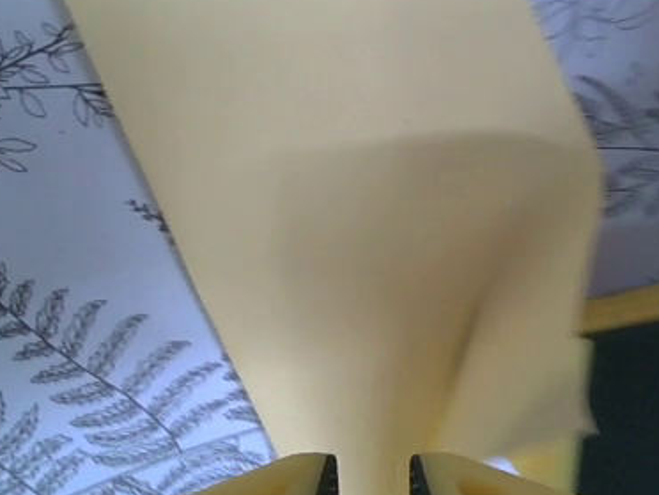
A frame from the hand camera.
> What's the depth to the surface at (500,320)? Answer in a sentence.
The surface at (500,320) lies at roughly 15.4 centimetres from the camera.
> What's the depth to the surface at (328,103)? Answer in a sentence.
The surface at (328,103) lies at roughly 14.3 centimetres from the camera.
> What's the depth to the surface at (537,123)? Answer in a sentence.
The surface at (537,123) lies at roughly 16.6 centimetres from the camera.
> What's the depth to the surface at (2,22)? Answer in a sentence.
The surface at (2,22) lies at roughly 11.7 centimetres from the camera.
